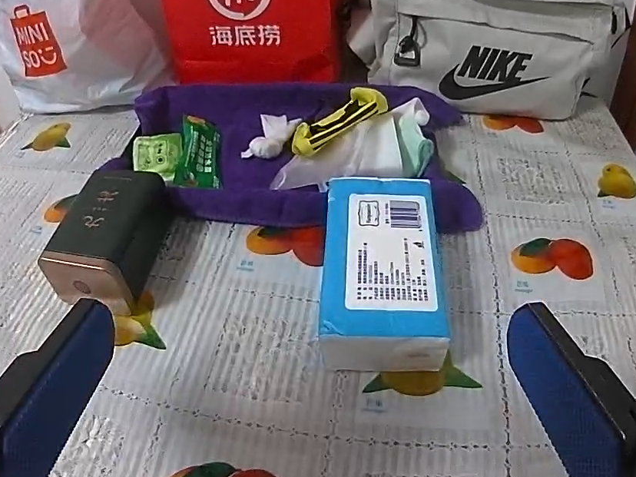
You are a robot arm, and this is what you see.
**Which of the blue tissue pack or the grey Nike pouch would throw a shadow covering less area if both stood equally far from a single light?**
The blue tissue pack

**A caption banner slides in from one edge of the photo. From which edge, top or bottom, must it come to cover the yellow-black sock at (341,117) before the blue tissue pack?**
Top

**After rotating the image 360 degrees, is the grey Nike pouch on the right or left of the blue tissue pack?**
Right

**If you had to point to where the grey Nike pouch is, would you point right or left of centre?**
Right

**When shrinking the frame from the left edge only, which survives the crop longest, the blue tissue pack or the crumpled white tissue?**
The blue tissue pack

